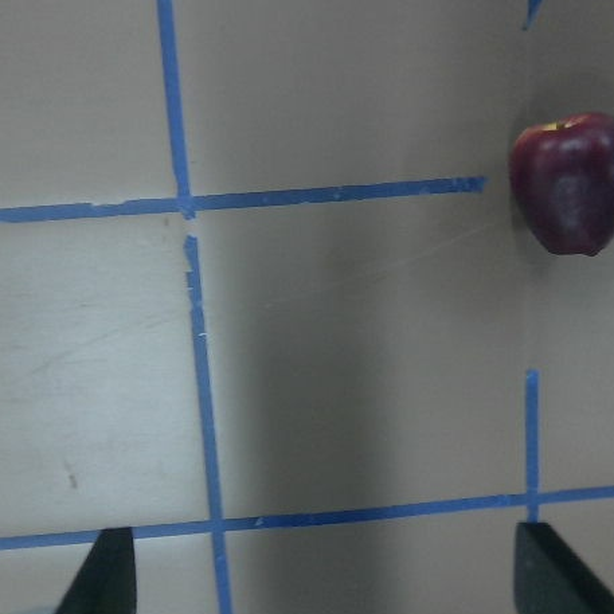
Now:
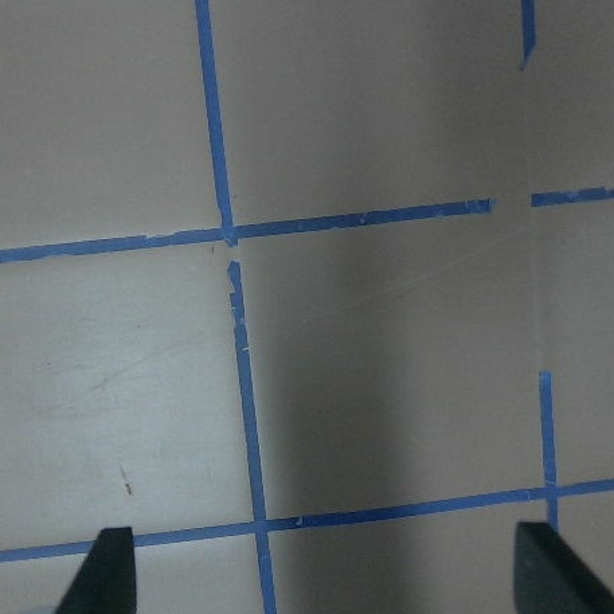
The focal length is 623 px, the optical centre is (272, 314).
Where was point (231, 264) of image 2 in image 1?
[188, 239]
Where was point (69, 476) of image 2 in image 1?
[6, 466]
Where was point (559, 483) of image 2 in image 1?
[542, 489]
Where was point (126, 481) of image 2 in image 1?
[70, 473]
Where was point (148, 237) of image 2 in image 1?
[94, 205]
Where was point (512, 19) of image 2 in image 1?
out of view
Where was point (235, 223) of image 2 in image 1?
[193, 193]
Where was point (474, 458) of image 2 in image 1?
[451, 460]
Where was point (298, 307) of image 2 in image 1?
[263, 289]
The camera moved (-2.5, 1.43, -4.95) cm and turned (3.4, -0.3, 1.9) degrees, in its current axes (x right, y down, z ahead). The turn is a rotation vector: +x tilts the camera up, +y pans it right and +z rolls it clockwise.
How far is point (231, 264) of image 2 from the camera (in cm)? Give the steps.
Same point in image 1: (188, 239)
Lens distortion: small
Without the rotation = (188, 239) rotated by (-3.4, 0.3, -1.9) degrees = (190, 279)
Shift in x = 190 - 231 = -41 px
Pixels from centre = 190 - 272 = -82 px
Depth = (focal length × move right - pixels from centre × move ahead) / shift = (623 × (-2.5) - (-82) × (-4.95)) / (-41) = (-1557.5 - 405.9) / (-41) = -1963.4 / (-41) = 47.9 cm
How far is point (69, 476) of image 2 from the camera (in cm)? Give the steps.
Same point in image 1: (6, 466)
Lens distortion: small
Without the rotation = (6, 466) rotated by (-3.4, 0.3, -1.9) degrees = (11, 514)
Shift in x = 11 - 69 = -58 px
Pixels from centre = 11 - 272 = -261 px
Depth = (focal length × move right - pixels from centre × move ahead) / shift = (623 × (-2.5) - (-261) × (-4.95)) / (-58) = (-1557.5 - 1291.95) / (-58) = -2849.45 / (-58) = 49.1 cm
